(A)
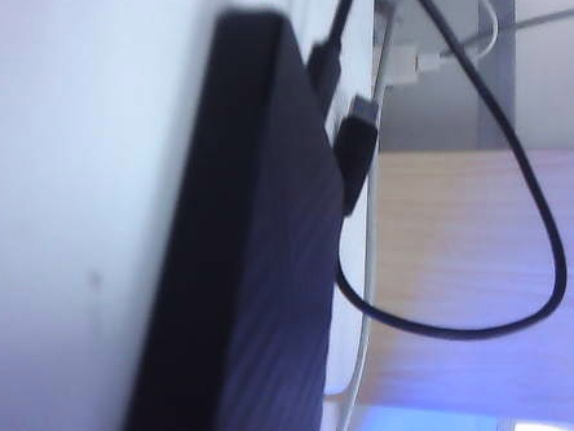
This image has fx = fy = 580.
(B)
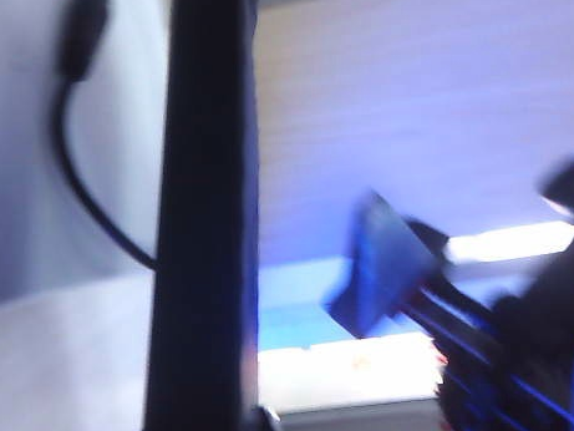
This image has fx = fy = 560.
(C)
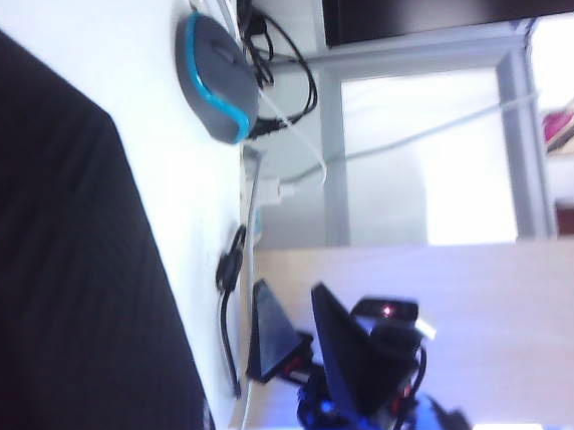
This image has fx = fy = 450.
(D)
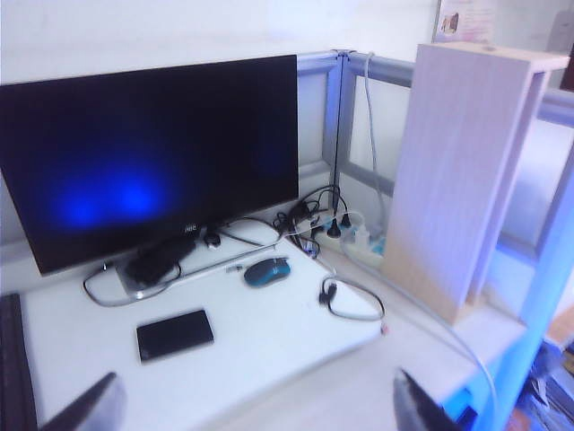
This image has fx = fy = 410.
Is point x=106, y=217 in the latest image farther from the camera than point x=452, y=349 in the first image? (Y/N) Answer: Y
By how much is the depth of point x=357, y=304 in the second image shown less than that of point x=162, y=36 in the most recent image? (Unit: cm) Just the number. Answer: 54.9
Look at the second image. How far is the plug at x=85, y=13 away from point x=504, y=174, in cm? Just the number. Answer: 33.2
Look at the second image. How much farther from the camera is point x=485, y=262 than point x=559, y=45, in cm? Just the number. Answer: 12.6
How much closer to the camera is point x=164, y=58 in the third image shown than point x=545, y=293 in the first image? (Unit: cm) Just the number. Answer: 20.9
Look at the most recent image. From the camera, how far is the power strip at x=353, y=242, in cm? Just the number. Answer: 100.2
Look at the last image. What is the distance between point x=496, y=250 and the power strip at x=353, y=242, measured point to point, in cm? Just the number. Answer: 31.6
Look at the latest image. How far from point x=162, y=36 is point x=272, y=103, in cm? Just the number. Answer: 24.6
